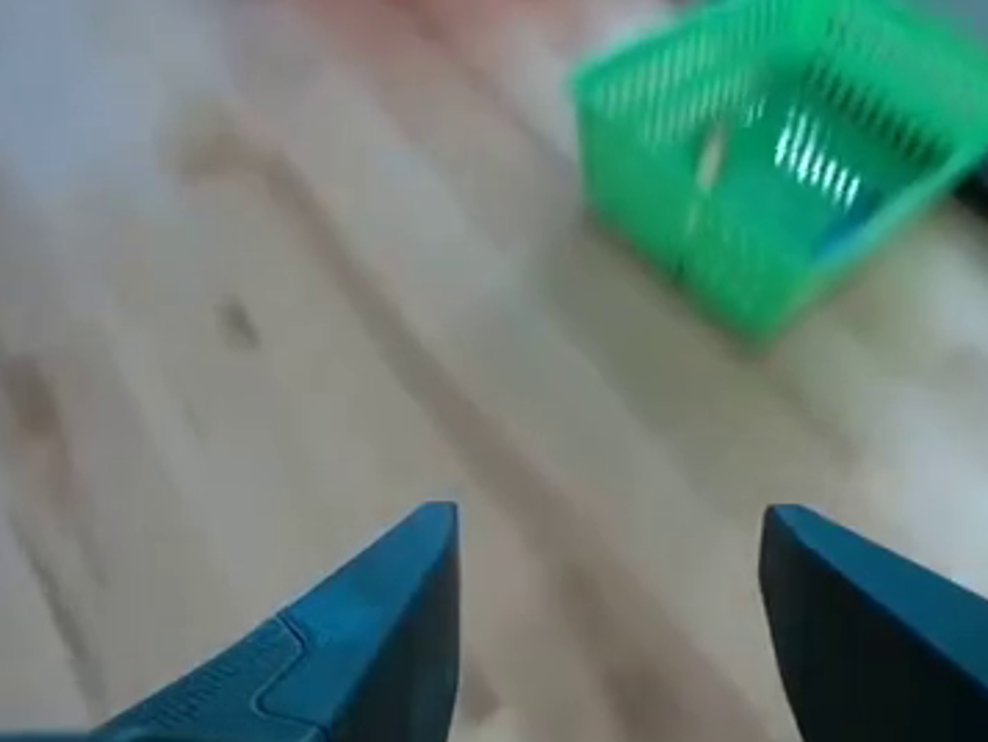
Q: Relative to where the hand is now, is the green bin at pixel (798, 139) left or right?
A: right
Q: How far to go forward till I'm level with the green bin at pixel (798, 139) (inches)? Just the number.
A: 11.7
